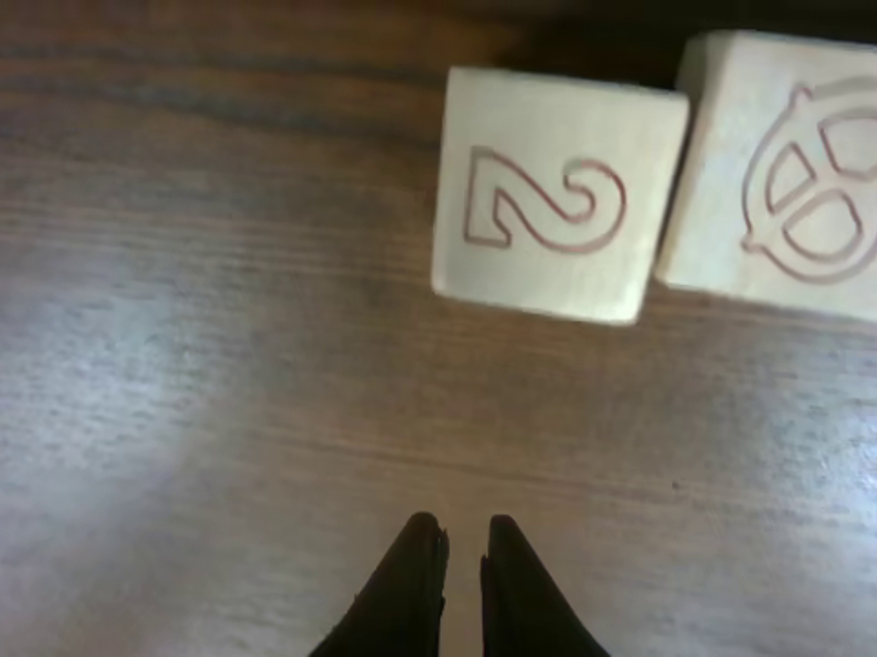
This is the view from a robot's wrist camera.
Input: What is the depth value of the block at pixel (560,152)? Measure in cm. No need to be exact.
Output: 7 centimetres
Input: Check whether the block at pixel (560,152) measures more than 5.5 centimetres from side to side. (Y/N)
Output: N
